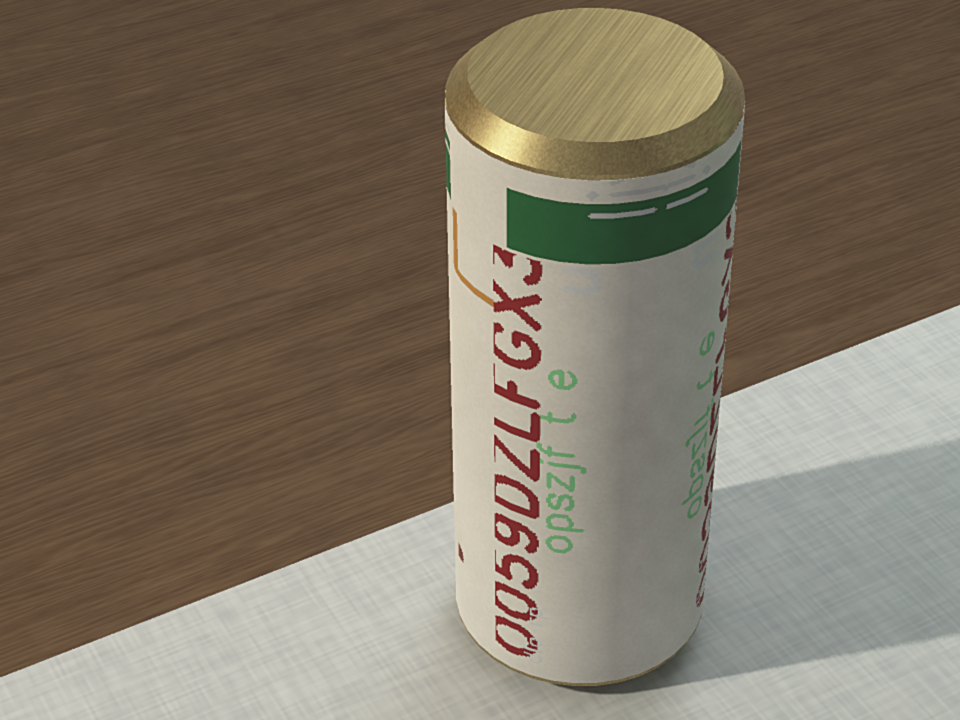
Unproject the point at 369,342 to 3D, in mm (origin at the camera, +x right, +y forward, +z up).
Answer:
(-105, 1977, 17)

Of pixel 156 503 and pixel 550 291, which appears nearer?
pixel 550 291

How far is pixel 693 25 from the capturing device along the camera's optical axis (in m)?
2.43

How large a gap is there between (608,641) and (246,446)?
1462 millimetres

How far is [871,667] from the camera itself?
43.7 cm

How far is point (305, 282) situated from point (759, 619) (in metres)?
1.63

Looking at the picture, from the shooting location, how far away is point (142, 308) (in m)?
2.02

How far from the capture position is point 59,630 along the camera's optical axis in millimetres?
1691

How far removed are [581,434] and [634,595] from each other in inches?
1.79

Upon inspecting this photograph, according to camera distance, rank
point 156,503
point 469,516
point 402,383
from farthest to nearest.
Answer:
point 402,383
point 156,503
point 469,516

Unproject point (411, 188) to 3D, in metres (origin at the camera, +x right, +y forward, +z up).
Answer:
(-0.071, 2.176, 0.179)

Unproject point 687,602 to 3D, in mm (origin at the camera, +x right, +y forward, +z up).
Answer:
(43, 428, -50)

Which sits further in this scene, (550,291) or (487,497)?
(487,497)

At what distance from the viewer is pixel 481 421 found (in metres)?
0.40

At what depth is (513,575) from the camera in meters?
0.41

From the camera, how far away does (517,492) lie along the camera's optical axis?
39.9 centimetres

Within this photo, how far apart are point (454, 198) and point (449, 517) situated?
4.70 inches

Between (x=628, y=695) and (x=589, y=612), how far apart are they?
0.03m

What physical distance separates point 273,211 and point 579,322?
1.80 m

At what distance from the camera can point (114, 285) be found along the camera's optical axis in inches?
80.73

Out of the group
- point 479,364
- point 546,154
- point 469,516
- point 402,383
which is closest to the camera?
point 546,154

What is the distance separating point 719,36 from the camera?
241.1 cm
